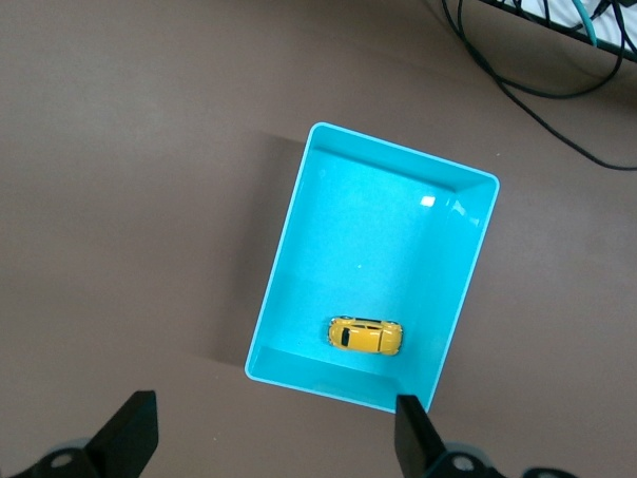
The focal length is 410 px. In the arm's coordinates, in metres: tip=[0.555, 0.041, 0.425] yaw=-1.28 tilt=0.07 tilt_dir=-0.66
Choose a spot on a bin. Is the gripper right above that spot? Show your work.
Bin: pixel (283, 274)
Spot straight below the gripper: (278, 275)
Gap right in the picture ≈ 0.007 m
Gap up in the picture ≈ 0.000 m
Picture right, in the arm's axes = (cos(yaw), sin(yaw)) = (cos(-1.28), sin(-1.28)) = (0.287, -0.958)
Picture up, in the arm's axes = (-sin(yaw), cos(yaw)) = (0.958, 0.287)
Move = gap right * picture right + gap up * picture up = 0.007 * (0.287, -0.958) + 0.000 * (0.958, 0.287) = (0.002, -0.007) m
Target = tip + move = (0.555, 0.041) + (0.002, -0.007) = (0.557, 0.034) m
Length of the move = sqrt(0.002^2 + (-0.007)^2) = 0.007 m
Lined up (within 0.02 m)? 0.007 < 0.02, so yes
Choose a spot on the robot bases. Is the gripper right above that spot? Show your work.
Robot bases: pixel (56, 477)
Spot straight below the gripper: (278, 275)
Gap right in the picture ≈ -0.054 m
Gap up in the picture ≈ 0.010 m, ignoring height (the point only appears below the landing spot because of the viewpoint)
Picture right, in the arm's axes = (cos(yaw), sin(yaw)) = (cos(-1.28), sin(-1.28)) = (0.287, -0.958)
Picture up, in the arm's axes = (-sin(yaw), cos(yaw)) = (0.958, 0.287)
Move = gap right * picture right + gap up * picture up = -0.054 * (0.287, -0.958) + 0.010 * (0.958, 0.287) = (-0.006, 0.055) m
Target = tip + move = (0.555, 0.041) + (-0.006, 0.055) = (0.549, 0.096) m
Length of the move = sqrt((-0.006)^2 + 0.055^2) = 0.055 m
Lined up (within 0.02 m)? 0.055 >= 0.02, so no
